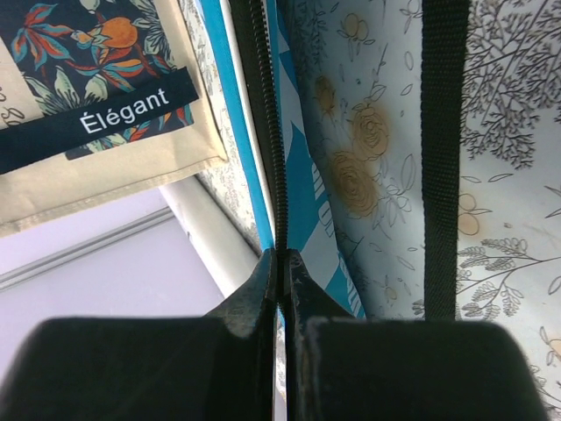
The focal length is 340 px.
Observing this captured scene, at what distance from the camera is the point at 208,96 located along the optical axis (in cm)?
37.8

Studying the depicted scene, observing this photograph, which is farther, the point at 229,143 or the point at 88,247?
the point at 88,247

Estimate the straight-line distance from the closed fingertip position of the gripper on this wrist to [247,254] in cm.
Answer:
30.3

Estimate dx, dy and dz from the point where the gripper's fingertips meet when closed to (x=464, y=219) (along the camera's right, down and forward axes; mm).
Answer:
(82, -17, 3)

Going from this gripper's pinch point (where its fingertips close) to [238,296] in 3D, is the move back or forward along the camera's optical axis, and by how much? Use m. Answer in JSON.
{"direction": "back", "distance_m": 0.057}

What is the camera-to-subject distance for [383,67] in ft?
0.511

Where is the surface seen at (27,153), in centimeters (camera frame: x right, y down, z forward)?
(-24.1, -5.8, 31.9)

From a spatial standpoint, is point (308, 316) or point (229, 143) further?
point (229, 143)

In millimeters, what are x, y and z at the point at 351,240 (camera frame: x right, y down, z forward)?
(48, 19, 241)

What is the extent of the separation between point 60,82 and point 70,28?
0.159 feet

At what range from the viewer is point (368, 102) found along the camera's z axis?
173 millimetres

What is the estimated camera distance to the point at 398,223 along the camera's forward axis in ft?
0.627

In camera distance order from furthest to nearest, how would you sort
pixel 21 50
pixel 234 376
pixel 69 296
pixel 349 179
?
1. pixel 69 296
2. pixel 21 50
3. pixel 349 179
4. pixel 234 376

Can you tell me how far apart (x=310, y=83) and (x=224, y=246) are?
0.953 feet

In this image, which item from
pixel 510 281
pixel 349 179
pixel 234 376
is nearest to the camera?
pixel 234 376

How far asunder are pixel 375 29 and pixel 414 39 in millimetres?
22

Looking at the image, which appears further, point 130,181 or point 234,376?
point 130,181

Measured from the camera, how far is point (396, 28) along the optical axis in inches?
5.58

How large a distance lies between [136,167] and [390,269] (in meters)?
0.294

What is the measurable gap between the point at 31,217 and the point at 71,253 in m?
0.652

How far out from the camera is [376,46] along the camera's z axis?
15.4 cm

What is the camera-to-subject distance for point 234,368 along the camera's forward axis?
4.2 cm

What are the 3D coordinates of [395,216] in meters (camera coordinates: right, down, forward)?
(0.062, 0.001, 0.190)

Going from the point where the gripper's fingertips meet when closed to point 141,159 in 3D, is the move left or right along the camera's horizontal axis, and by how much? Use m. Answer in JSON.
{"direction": "left", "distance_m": 0.155}

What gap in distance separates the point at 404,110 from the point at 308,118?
0.083 metres

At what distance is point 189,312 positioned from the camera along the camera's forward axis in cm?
90.9

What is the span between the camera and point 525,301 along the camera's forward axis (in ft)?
0.463
